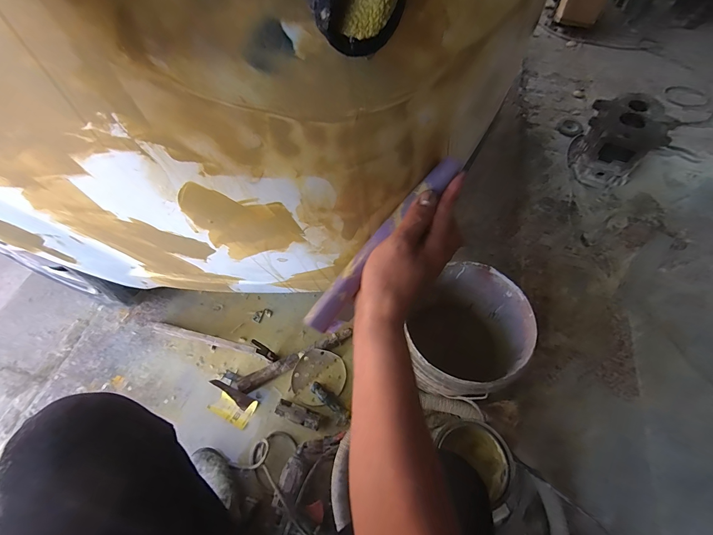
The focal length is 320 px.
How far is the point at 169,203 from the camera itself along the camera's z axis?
328 mm

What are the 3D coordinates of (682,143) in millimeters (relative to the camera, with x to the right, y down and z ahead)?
(1284, -488, 1279)

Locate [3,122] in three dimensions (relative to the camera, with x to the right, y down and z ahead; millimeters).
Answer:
(-301, -124, 277)

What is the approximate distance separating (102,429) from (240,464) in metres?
0.45

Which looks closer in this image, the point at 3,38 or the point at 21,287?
the point at 3,38

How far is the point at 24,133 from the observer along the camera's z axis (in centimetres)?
28.4

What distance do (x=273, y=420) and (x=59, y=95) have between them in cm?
74.7

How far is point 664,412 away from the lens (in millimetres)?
784

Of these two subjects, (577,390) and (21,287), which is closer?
(577,390)

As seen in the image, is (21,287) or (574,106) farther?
(574,106)

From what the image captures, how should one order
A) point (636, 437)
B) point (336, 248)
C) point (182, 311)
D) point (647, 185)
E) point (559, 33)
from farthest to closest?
point (559, 33), point (647, 185), point (182, 311), point (636, 437), point (336, 248)

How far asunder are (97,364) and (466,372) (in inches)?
39.32

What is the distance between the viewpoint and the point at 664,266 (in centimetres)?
99.7

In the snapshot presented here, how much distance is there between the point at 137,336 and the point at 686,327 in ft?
4.99

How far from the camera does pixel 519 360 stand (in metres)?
0.62

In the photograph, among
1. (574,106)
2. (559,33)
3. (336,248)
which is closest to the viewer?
(336,248)

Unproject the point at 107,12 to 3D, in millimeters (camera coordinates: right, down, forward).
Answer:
(-140, -144, 183)

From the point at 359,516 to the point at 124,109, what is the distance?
39.7 cm

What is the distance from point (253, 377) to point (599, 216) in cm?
120.5

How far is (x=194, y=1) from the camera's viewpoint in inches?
7.29

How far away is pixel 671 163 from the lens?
1.21 m

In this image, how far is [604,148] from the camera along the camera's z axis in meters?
1.09

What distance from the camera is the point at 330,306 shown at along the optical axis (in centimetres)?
34.6
